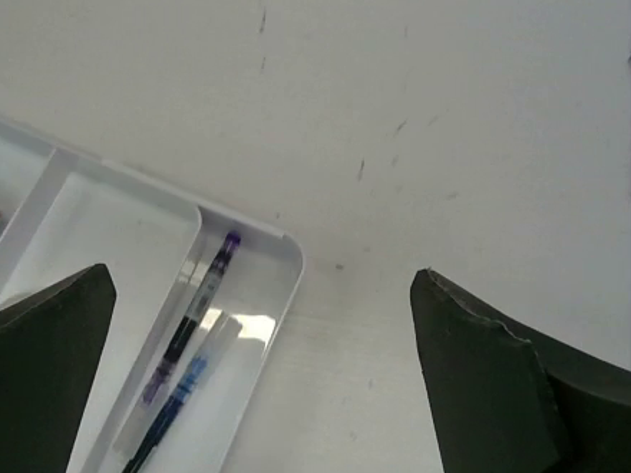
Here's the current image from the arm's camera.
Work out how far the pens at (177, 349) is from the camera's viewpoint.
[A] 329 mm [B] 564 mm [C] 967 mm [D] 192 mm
A
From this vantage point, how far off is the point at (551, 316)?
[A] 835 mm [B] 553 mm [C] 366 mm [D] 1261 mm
C
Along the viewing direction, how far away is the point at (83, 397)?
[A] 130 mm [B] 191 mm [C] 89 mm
A
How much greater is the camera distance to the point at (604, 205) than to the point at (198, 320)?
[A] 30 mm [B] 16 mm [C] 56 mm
C
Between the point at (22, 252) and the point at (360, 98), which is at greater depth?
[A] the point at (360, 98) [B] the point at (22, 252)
A
